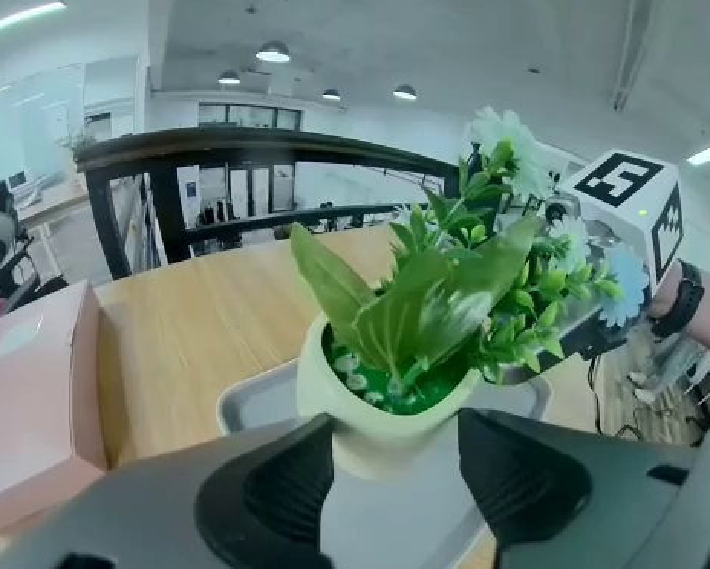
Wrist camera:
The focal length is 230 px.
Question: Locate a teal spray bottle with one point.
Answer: Not visible.

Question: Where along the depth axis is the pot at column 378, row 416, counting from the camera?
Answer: 75 mm.

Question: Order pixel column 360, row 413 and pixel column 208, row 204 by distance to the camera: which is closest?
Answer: Pixel column 360, row 413.

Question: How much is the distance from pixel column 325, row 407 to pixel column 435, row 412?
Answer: 44 mm.

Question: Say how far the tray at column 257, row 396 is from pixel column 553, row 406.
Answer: 435 mm.

